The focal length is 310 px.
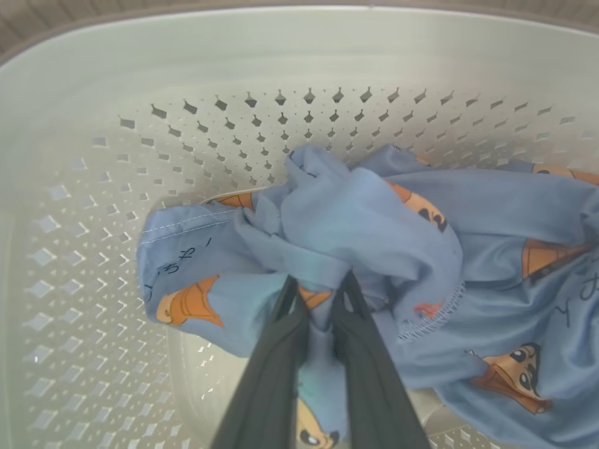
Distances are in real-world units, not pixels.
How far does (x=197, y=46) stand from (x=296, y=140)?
0.054m

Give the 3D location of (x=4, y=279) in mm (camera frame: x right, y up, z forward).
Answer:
(-96, -18, 106)

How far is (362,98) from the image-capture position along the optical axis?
0.113 m

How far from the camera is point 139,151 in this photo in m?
0.123

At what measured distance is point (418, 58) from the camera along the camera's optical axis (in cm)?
9.6

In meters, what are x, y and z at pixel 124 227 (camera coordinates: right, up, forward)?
(-0.079, -0.001, 0.147)

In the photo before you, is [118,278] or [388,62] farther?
[118,278]

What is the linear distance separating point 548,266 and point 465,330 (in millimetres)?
45

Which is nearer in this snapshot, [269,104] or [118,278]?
[269,104]

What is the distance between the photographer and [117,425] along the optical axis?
0.149 metres

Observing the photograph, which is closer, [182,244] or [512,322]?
[512,322]

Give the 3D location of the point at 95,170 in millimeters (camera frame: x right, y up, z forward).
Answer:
(-74, 20, 118)

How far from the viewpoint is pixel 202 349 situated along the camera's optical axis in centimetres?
19.8

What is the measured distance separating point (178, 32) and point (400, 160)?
102mm

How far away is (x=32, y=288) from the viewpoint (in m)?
0.115

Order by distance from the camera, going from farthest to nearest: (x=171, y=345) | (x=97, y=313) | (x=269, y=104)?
(x=171, y=345), (x=97, y=313), (x=269, y=104)

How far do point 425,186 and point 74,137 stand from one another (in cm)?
13.5

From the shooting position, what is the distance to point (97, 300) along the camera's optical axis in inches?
5.61

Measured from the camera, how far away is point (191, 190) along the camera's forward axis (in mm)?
158

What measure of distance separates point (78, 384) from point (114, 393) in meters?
0.022

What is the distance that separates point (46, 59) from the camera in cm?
8.0

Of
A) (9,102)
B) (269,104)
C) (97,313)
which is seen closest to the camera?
(9,102)

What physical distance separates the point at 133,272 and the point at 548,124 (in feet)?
0.658
